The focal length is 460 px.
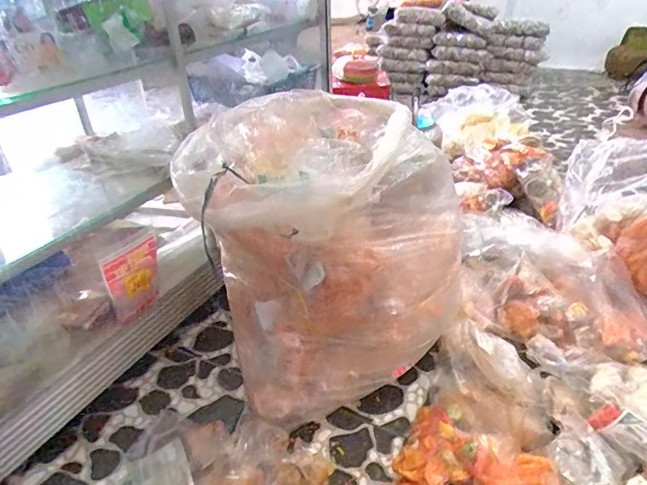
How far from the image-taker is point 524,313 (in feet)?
3.29

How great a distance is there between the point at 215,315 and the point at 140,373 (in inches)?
8.23

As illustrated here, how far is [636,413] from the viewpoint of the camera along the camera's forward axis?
0.71 m

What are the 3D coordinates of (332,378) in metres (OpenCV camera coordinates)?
(0.016, 0.242, 0.808)

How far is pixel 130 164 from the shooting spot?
3.017ft

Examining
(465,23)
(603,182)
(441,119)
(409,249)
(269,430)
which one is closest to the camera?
(409,249)

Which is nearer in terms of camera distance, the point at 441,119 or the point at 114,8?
the point at 114,8

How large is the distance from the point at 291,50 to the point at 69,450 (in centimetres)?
105.2

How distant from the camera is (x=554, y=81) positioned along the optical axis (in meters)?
2.47

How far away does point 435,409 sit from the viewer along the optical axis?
79.9cm

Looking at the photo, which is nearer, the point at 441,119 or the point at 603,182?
the point at 603,182

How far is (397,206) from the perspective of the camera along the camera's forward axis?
2.260 ft

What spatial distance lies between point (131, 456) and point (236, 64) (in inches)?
36.56

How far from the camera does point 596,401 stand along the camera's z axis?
2.480 ft

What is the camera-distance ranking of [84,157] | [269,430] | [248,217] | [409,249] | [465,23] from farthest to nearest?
[465,23]
[84,157]
[269,430]
[409,249]
[248,217]

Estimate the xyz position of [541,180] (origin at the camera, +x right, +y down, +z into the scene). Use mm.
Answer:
(604, -172, 1259)

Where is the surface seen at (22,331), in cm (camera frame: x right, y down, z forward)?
(-50.1, 14.9, 75.7)

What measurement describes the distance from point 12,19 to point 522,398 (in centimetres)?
101.8

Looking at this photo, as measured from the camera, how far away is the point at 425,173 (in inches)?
27.15

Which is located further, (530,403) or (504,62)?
(504,62)

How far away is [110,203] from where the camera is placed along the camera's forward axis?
936 mm

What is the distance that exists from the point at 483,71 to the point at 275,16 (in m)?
1.78

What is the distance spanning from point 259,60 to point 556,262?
85.1 centimetres
